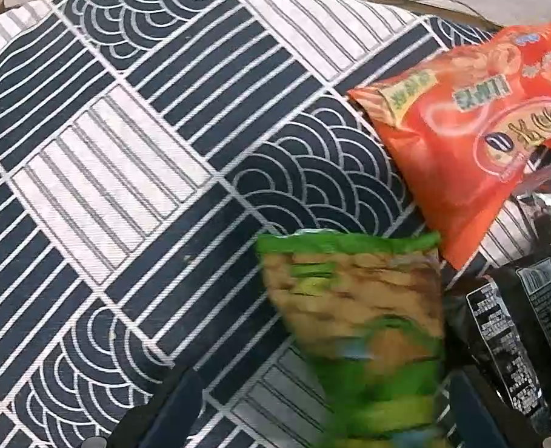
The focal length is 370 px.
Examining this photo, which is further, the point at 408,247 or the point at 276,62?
the point at 276,62

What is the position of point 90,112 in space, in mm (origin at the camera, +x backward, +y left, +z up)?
(-158, 90, 55)

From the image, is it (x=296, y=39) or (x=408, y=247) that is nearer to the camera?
(x=408, y=247)

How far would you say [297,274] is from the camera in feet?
0.46

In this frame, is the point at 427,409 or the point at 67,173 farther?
the point at 67,173

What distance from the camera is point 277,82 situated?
17.5cm

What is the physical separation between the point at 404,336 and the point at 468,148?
0.319 ft

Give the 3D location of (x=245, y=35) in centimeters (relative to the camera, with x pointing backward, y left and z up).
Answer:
(-17.3, 1.7, 9.6)

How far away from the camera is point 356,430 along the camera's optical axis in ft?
0.39

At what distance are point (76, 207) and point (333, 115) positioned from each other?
0.13 metres

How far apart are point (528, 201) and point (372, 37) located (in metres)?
0.12

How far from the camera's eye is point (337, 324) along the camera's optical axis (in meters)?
0.13

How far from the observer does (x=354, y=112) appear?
17.9 centimetres

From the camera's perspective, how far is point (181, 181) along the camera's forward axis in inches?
6.35

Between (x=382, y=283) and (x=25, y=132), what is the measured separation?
6.99 inches

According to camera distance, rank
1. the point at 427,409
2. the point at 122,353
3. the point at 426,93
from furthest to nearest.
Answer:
the point at 426,93 → the point at 122,353 → the point at 427,409

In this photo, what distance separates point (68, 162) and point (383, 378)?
162mm

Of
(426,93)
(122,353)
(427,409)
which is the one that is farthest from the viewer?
(426,93)

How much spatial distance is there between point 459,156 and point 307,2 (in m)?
0.11

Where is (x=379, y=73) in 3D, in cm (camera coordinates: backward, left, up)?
(-18.0, -5.2, 8.1)

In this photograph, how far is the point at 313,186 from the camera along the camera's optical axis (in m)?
0.17

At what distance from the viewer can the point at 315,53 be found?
0.585 ft

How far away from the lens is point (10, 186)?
14.1 cm
